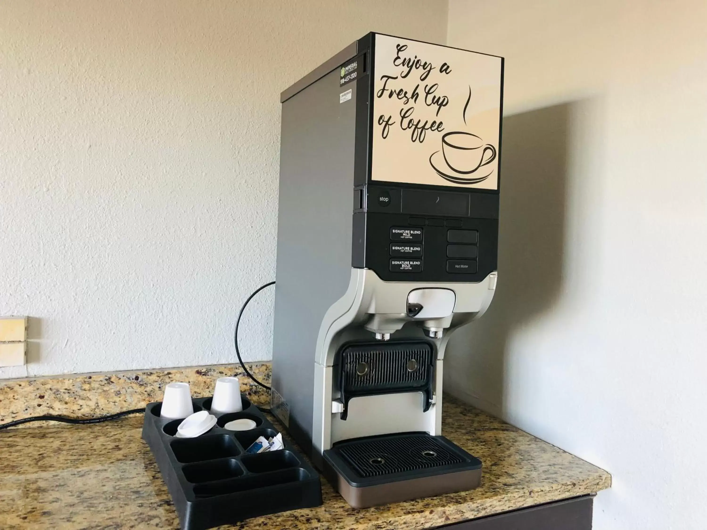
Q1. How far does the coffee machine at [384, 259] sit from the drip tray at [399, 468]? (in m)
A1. approx 0.337 m

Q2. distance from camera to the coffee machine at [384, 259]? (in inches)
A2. Approximately 47.9 in.

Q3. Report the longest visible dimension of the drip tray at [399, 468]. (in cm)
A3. That's around 25.2 cm.

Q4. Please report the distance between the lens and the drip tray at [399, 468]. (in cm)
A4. It's 124.6 cm away.

